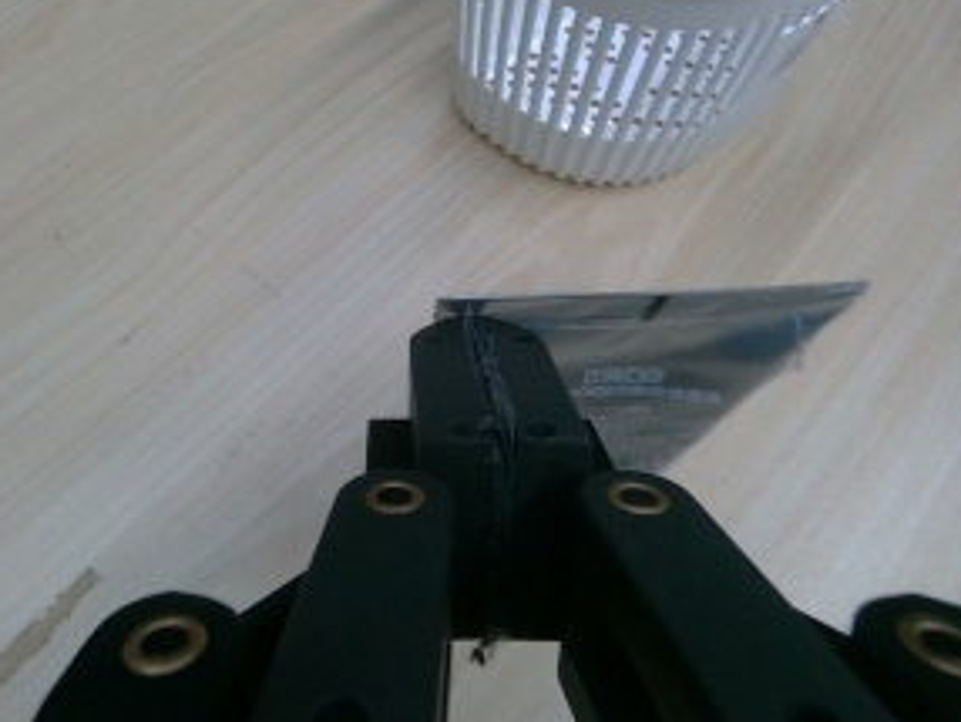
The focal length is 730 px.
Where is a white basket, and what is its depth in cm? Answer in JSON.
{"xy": [636, 28], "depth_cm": 21.0}
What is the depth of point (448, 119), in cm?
30.1
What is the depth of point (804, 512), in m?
0.232
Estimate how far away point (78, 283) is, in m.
0.264
